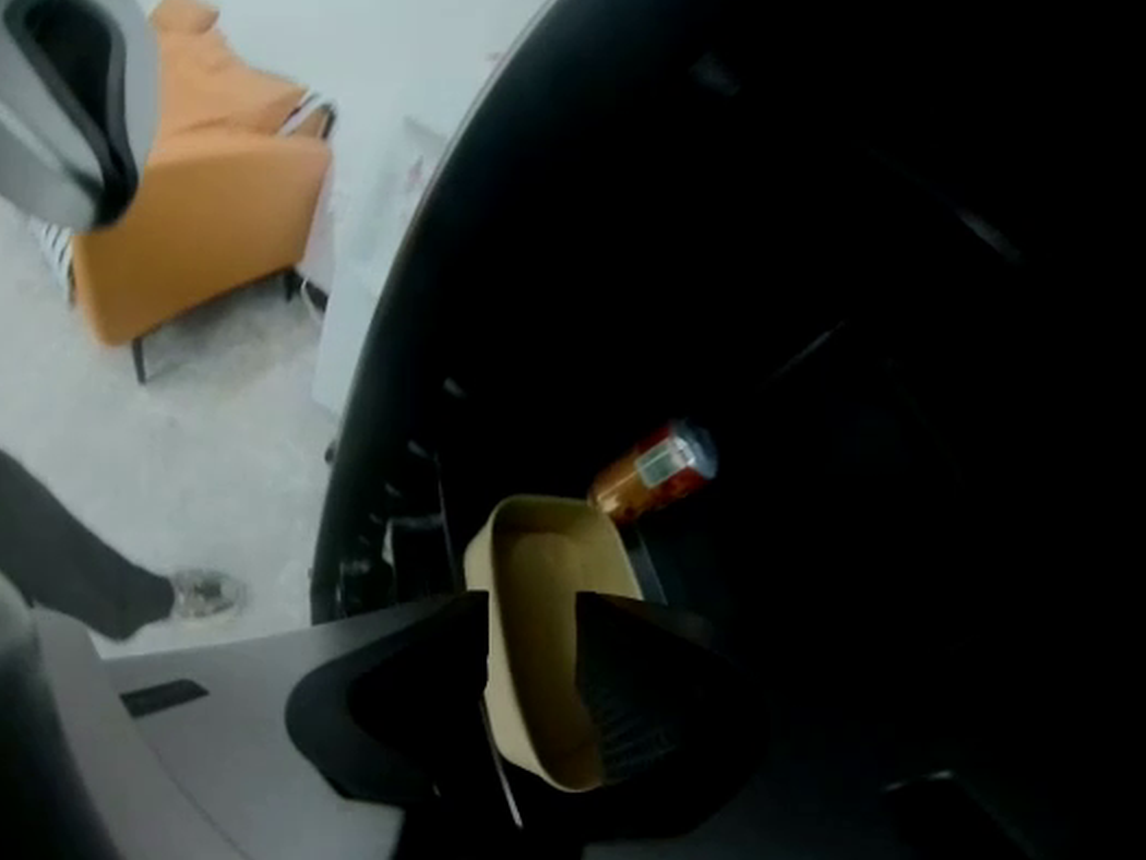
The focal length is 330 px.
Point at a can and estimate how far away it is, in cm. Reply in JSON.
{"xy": [673, 461], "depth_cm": 24.6}
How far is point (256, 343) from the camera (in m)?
0.762
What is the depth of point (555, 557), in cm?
23.3
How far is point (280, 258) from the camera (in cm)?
75.8
